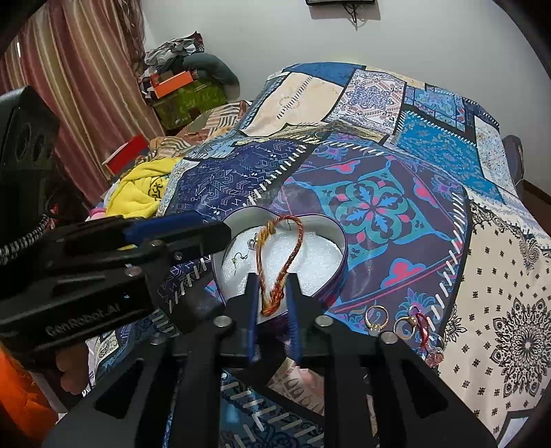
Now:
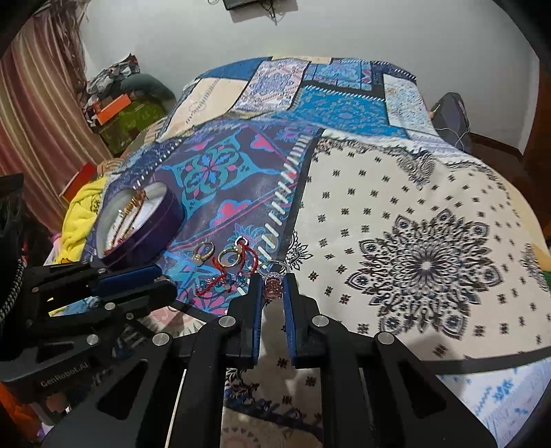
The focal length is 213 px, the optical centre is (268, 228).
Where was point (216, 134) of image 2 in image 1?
[361, 157]
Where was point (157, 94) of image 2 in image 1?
[220, 77]
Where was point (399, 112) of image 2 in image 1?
[488, 163]
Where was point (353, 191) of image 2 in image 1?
[495, 271]
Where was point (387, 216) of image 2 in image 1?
[510, 298]
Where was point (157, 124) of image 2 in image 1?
[222, 109]
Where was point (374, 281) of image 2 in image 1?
[503, 356]
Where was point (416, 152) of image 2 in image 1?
[525, 233]
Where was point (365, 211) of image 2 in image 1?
[499, 291]
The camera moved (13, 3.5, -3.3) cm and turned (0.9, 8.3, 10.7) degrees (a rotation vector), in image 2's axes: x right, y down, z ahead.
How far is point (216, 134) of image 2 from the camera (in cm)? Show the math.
Match in image 1: (361, 157)
Lens distortion: too large to triangulate
Estimated depth ≈ 26.8 cm
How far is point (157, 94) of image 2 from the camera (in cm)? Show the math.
Match in image 1: (220, 77)
Lens distortion: too large to triangulate
Estimated depth ≈ 128.0 cm
